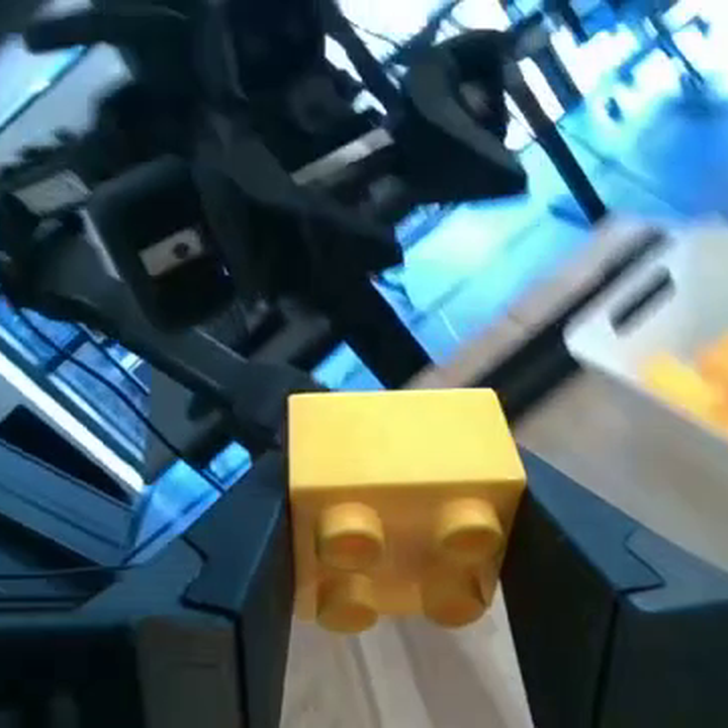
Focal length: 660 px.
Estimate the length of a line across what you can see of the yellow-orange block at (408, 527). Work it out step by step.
Real size: about 3.5 cm
Edges: (403, 391), (412, 614)
Size in the image = sqrt((412 - 403)^2 + (614 - 391)^2) = 223 px
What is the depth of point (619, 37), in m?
3.099
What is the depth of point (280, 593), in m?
0.085
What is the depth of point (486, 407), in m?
0.101
